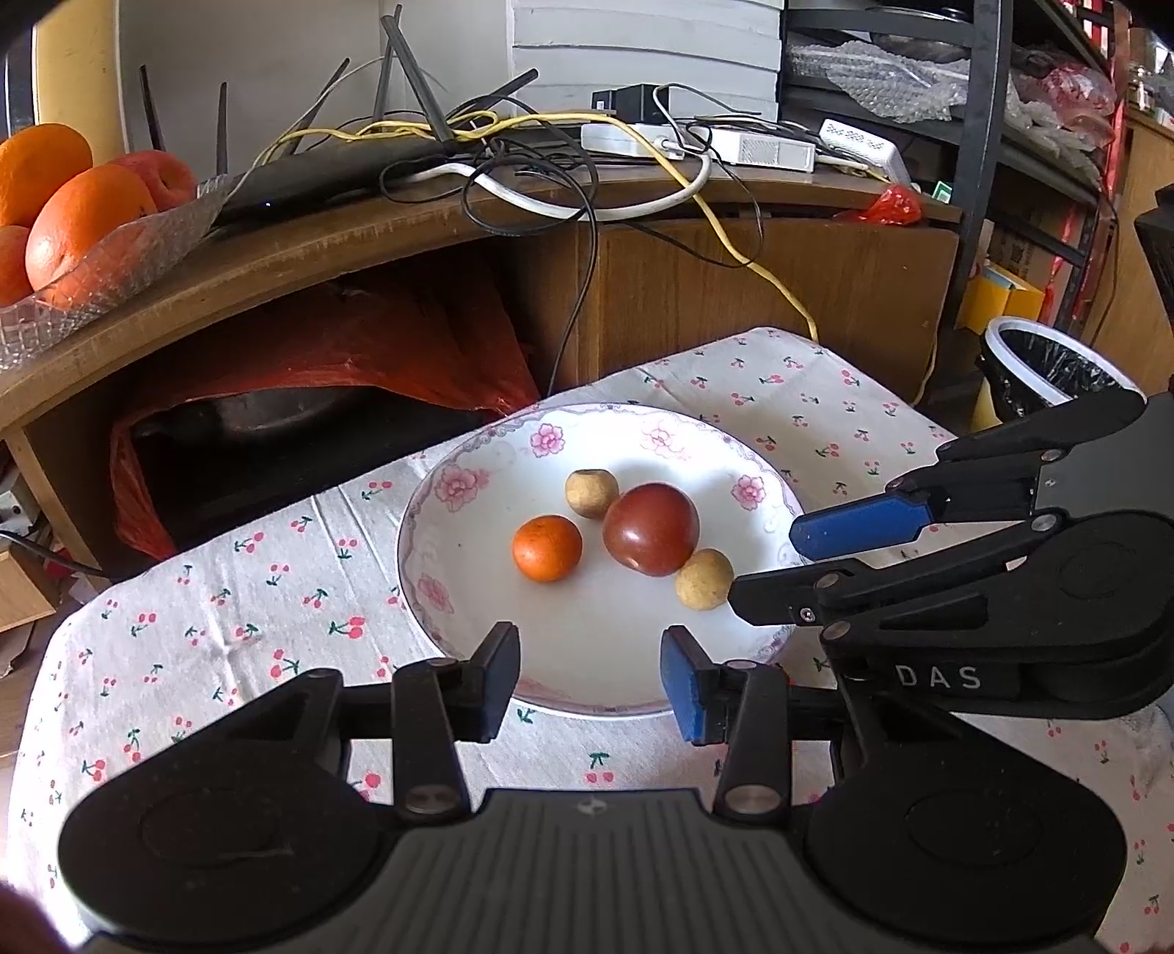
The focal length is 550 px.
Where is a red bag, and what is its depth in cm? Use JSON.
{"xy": [422, 329], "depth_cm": 38.0}
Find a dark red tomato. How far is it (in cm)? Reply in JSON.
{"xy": [650, 528], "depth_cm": 22.0}
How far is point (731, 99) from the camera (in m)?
0.56
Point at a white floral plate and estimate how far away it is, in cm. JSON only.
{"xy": [593, 627], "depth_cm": 22.0}
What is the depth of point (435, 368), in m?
0.38
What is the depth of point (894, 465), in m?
0.30
